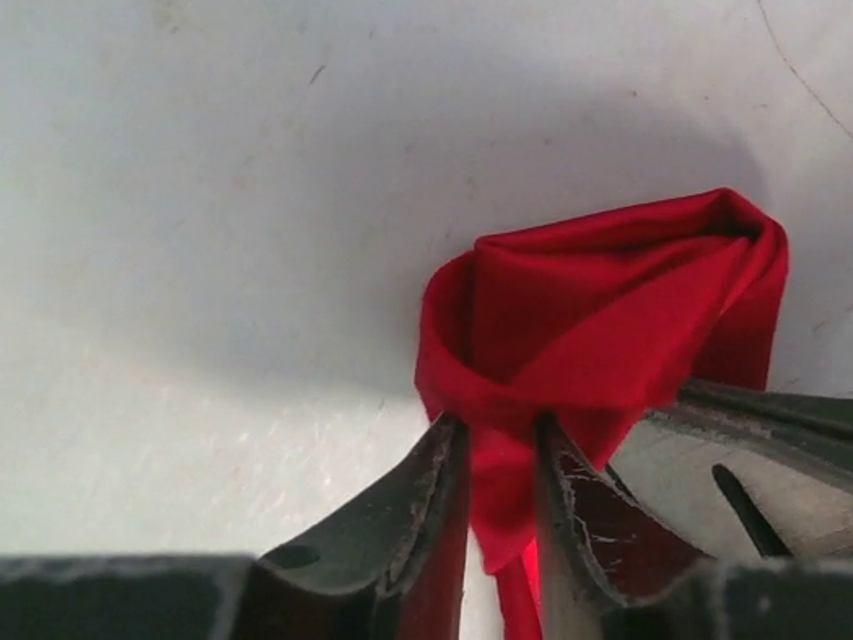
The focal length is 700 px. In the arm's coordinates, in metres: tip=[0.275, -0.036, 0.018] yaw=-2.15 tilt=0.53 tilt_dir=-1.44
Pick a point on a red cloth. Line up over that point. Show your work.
Red cloth: at (601, 305)
Going straight down, the gripper lands at: (499, 431)
Offset right in the picture ≈ 0.022 m
Offset up in the picture ≈ 0.026 m
Picture right, in the arm's axes = (cos(yaw), sin(yaw)) = (cos(-2.15), sin(-2.15)) = (-0.547, -0.837)
Picture up, in the arm's axes = (-sin(yaw), cos(yaw)) = (0.837, -0.547)
Move = offset right · picture right + offset up · picture up = 0.022 · (-0.547, -0.837) + 0.026 · (0.837, -0.547) = (0.010, -0.033) m
New position = tip + move = (0.275, -0.036) + (0.010, -0.033) = (0.285, -0.069) m
Distance to move = √(0.010² + (-0.033)²) = 0.034 m
Already lined up (within 0.02 m)? 0.034 ≥ 0.02, so no
